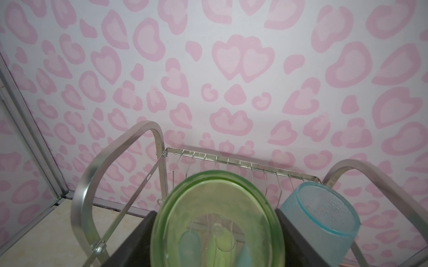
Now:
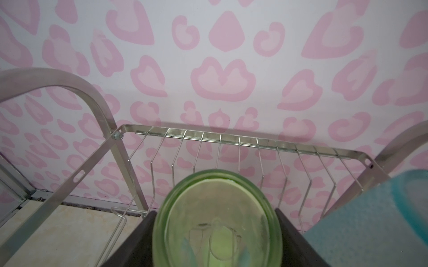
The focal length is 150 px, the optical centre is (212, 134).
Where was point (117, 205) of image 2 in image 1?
[135, 209]
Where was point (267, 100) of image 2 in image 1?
[260, 137]
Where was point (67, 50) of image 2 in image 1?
[130, 95]
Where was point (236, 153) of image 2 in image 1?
[237, 172]
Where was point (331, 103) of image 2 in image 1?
[304, 142]
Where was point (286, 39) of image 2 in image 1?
[272, 102]
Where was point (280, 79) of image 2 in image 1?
[269, 124]
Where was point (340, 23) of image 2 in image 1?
[304, 96]
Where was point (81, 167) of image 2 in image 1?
[149, 172]
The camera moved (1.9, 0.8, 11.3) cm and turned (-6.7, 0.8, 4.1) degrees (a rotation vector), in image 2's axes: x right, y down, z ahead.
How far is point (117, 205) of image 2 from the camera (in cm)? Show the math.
In image 1: (135, 209)
Lens distortion: small, but non-square pixels can throw off triangulation
Depth ≈ 45.7 cm
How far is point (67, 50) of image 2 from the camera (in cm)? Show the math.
In image 1: (130, 95)
Lens distortion: small, but non-square pixels can throw off triangulation
Depth ≈ 24.0 cm
